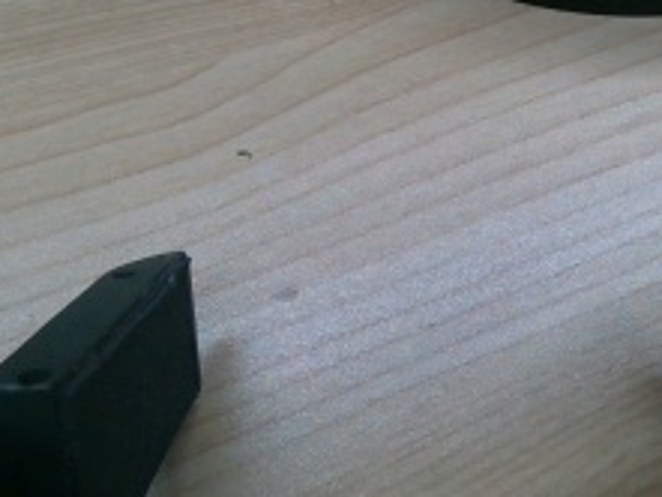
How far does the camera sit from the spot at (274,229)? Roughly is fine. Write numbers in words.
Twelve centimetres.
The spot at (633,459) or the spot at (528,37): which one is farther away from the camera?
The spot at (528,37).
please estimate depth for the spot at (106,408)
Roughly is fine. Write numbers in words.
Seven centimetres.
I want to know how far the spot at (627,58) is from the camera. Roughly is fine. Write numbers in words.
Thirteen centimetres.
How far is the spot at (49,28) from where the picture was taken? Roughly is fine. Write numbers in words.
Fifteen centimetres.
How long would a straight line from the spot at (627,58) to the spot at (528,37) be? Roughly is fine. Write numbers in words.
Two centimetres.
